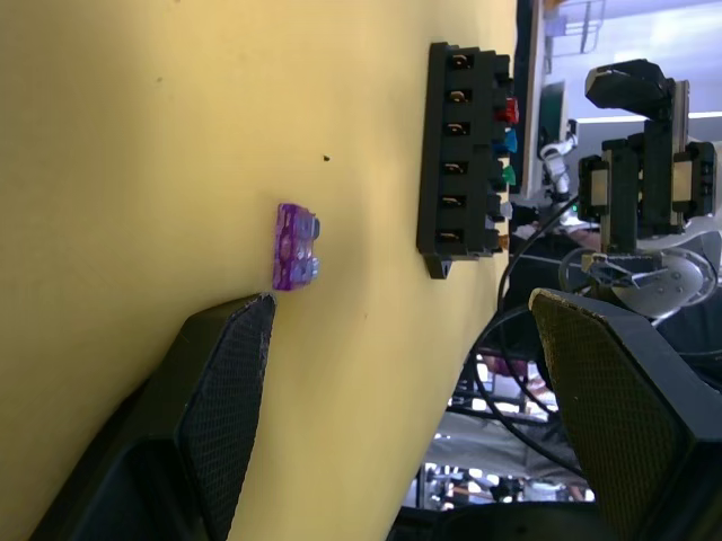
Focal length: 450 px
Operator: Where along the depth axis is the purple fuse at pixel x=297, y=248, counting from the camera in inches? Roughly is fine.
Robot: roughly 4 inches
